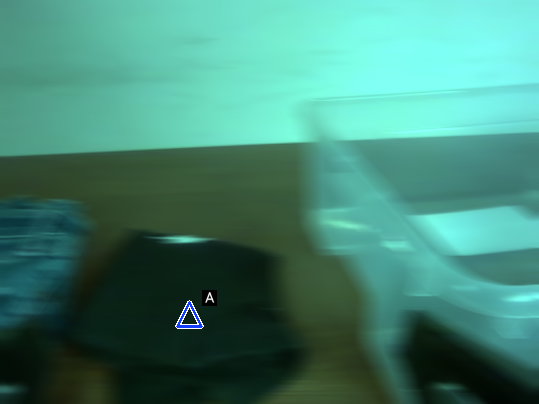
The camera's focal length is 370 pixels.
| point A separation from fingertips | 0.19m |
